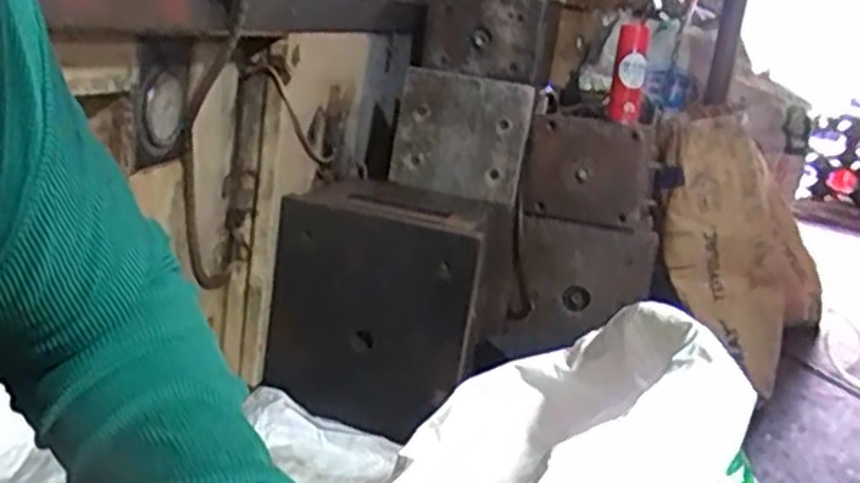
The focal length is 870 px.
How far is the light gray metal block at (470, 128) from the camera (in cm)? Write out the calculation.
Edges: (396, 123), (525, 145)
Real size ≈ 25.4 cm
Size in the image = √((525 − 396)² + (145 − 123)²) = 131 px
Depth = focal length × real size ÷ size in the image = 870 × 25.4 ÷ 131 = 168.7 cm
